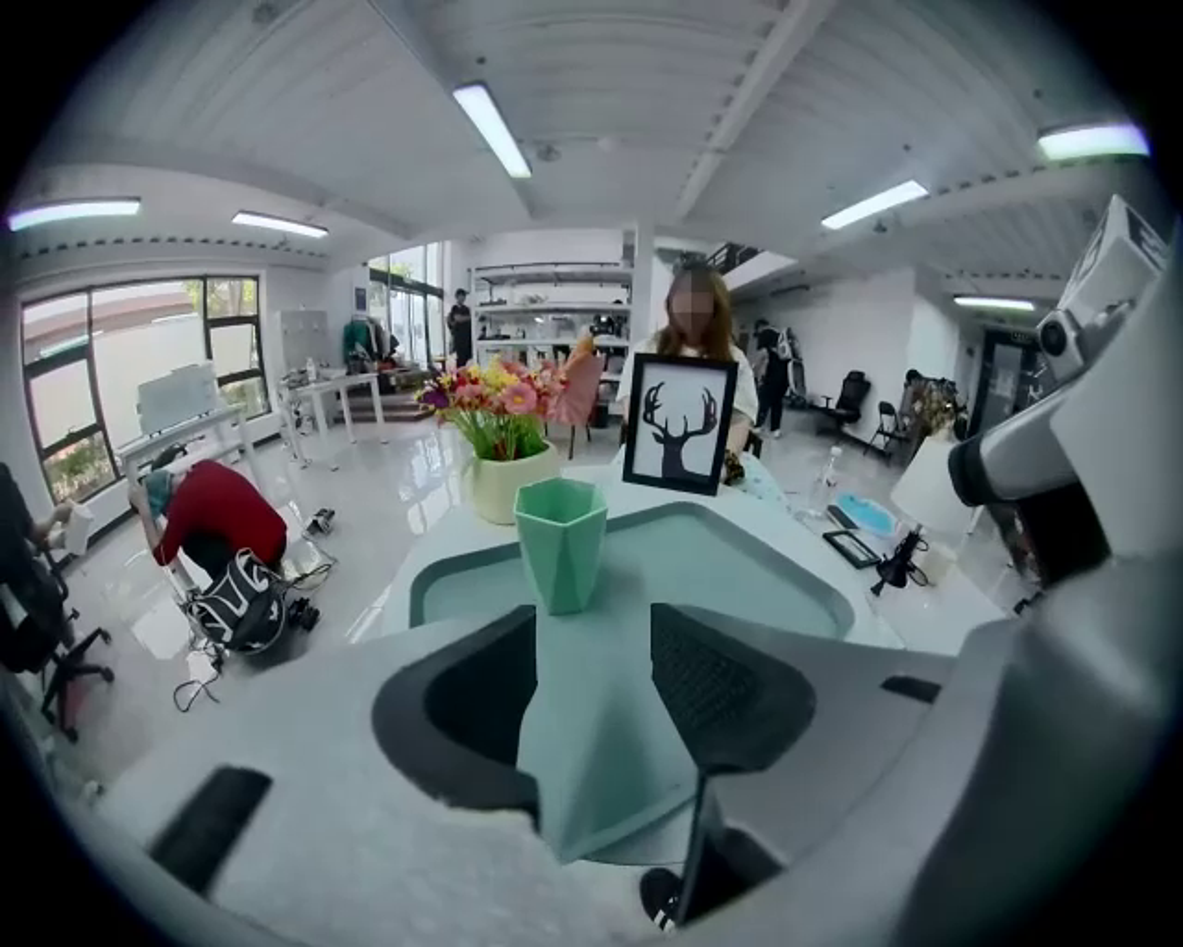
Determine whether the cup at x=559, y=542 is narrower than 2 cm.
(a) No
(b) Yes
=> a
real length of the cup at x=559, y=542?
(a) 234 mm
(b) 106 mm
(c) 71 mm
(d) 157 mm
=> b
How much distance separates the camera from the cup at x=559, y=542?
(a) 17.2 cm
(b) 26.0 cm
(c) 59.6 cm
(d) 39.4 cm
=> a
